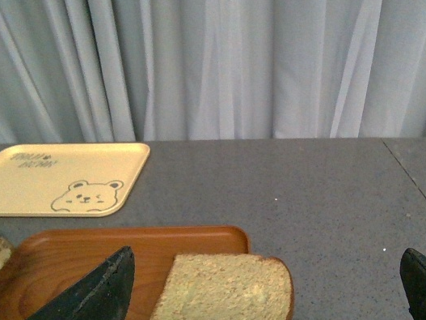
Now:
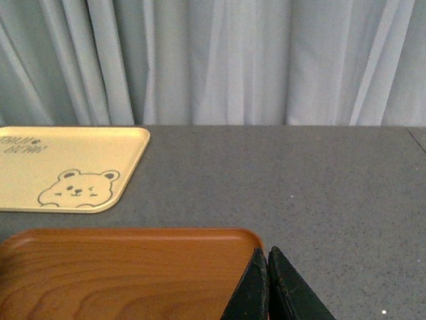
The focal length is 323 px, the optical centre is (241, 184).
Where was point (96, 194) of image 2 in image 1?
[103, 201]
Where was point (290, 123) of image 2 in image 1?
[276, 137]
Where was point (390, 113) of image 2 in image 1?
[365, 126]
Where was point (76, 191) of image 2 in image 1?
[85, 199]
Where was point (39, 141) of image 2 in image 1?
[49, 157]
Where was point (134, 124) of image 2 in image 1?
[135, 140]
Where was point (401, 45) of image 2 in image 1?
[369, 66]
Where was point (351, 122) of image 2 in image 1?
[331, 135]
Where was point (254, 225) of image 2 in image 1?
[242, 224]
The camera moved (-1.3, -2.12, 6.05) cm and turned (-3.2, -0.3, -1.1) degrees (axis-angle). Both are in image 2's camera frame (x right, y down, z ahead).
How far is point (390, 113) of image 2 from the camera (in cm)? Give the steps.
In image 1: (365, 126)
Lens distortion: small
Corrected for the turn = (365, 126) rotated by (3.2, 0.3, 1.1) degrees = (370, 109)
Shift in x = 370 − 390 = -20 px
Pixels from centre = 370 − 241 = 129 px
Depth = (focal length × move right − pixels from centre × move ahead) / shift = (323 × (-1.3) − 129 × 6.05) / (-20) = (-419.9 − 780.45) / (-20) = -1200.35 / (-20) = 60.0 cm
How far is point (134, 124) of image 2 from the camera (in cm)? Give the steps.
In image 1: (135, 140)
Lens distortion: small
Corrected for the turn = (135, 140) rotated by (3.2, 0.3, 1.1) degrees = (137, 120)
Shift in y = 120 − 124 = -4 px, too small to triangulate
Estimated depth ≈ 64.6 cm
